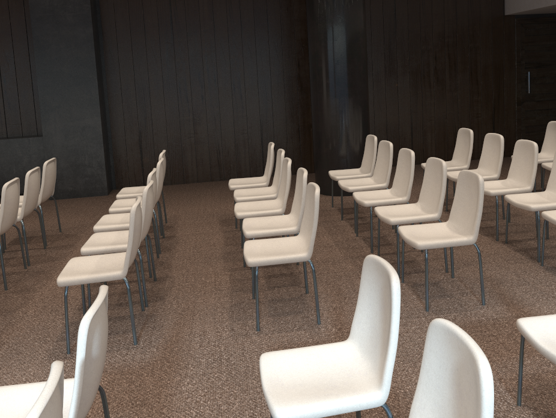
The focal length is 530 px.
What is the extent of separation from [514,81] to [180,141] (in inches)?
228

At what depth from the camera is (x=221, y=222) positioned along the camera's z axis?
623cm

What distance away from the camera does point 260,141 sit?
8.54 meters

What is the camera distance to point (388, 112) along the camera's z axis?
870cm

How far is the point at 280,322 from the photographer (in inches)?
148

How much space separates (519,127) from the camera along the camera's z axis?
9.08 m

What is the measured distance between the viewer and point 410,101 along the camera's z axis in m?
8.71

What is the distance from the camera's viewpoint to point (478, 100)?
8.87m

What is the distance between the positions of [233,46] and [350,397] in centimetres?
691

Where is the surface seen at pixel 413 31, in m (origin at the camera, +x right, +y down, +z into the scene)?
(2.27, -2.94, 8.43)

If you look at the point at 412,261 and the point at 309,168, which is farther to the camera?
the point at 309,168

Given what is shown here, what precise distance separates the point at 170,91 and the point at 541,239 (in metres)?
5.64

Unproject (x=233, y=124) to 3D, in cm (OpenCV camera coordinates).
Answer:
(-72, -136, 841)

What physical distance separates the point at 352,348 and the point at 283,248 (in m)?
1.47

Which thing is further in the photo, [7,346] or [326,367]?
[7,346]

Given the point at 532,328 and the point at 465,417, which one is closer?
the point at 465,417

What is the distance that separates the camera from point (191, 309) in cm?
404

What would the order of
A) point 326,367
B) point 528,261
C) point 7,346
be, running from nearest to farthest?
point 326,367, point 7,346, point 528,261

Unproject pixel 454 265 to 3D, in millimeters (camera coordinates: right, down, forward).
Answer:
(1489, 469, 4549)

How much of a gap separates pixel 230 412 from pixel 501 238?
133 inches

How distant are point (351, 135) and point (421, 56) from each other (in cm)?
268

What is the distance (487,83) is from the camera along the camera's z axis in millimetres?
8816

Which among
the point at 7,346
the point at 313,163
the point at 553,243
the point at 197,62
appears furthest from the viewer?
the point at 313,163
